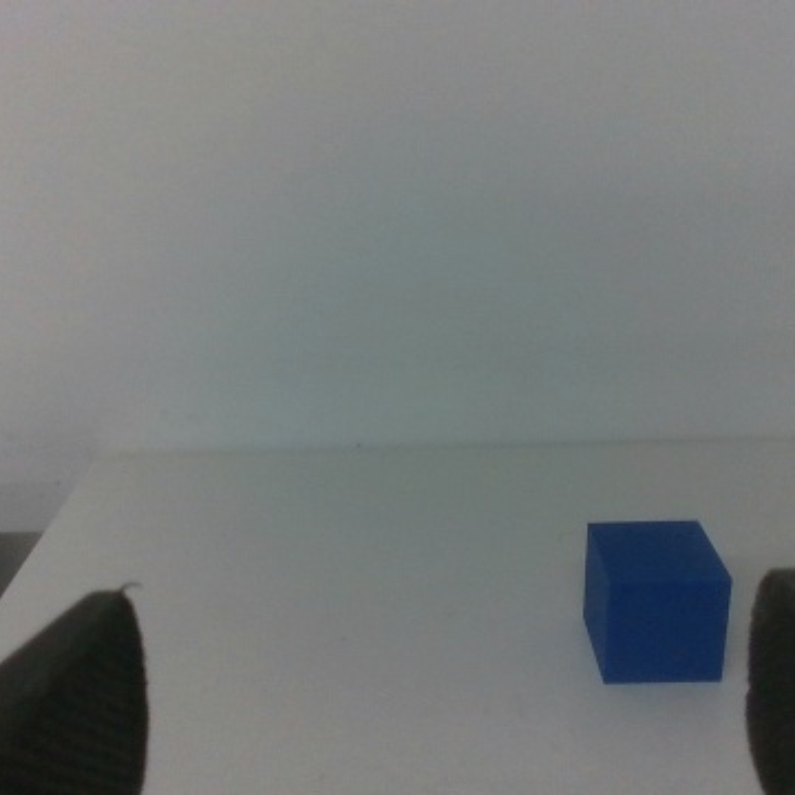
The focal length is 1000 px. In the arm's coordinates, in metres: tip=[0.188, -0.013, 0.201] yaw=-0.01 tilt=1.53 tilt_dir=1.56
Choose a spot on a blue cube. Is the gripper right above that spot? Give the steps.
Blue cube: pixel (659, 597)
Spot straight below the gripper: below the image
Gap right in the image ≈ 0.100 m
Gap up in the image ≈ 0.248 m
Image right, in the arm's axes = (cos(yaw), sin(yaw)) = (cos(-0.01), sin(-0.01)) = (1.000, -0.010)
Image up, in the arm's axes = (-sin(yaw), cos(yaw)) = (0.010, 1.000)
Move = gap right * image right + gap up * image up = 0.100 * (1.000, -0.010) + 0.248 * (0.010, 1.000) = (0.102, 0.247) m
Goal = tip + move = (0.188, -0.013) + (0.102, 0.247) = (0.290, 0.234) m
Length of the move = sqrt(0.102^2 + 0.247^2) = 0.267 m
Lined up (within 0.02 m)? 0.267 >= 0.02, so no
